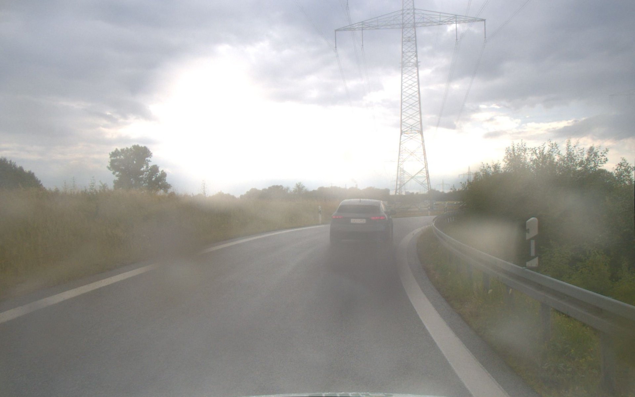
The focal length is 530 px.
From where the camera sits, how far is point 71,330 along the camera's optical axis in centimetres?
584

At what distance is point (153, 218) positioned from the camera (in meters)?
24.7

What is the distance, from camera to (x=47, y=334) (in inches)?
231

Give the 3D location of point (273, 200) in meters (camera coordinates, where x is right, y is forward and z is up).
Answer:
(-3.99, 43.33, -0.39)

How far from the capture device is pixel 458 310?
755cm

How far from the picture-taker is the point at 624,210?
12.6 m

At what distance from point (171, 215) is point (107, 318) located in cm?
1838

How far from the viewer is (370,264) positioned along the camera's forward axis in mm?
14279

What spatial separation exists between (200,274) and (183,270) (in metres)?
0.69

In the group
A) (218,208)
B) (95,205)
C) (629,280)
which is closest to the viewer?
(629,280)

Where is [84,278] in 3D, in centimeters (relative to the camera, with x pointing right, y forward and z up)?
(-444, 994, -147)

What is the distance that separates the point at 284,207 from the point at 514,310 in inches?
1375

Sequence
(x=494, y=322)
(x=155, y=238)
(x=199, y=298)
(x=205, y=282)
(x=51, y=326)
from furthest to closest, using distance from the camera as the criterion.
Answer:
(x=155, y=238) > (x=205, y=282) > (x=199, y=298) > (x=494, y=322) > (x=51, y=326)

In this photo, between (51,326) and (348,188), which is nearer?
(51,326)

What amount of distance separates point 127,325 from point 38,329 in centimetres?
94

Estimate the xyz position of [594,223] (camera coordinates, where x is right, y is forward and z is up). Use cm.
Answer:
(746, 1465, -73)

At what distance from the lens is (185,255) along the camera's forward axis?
43.9ft

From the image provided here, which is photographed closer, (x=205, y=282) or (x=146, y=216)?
(x=205, y=282)

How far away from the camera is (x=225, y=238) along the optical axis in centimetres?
1887

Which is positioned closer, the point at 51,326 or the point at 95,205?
the point at 51,326

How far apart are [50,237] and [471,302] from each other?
1321cm

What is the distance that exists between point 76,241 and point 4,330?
1156 centimetres

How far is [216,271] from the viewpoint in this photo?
413 inches
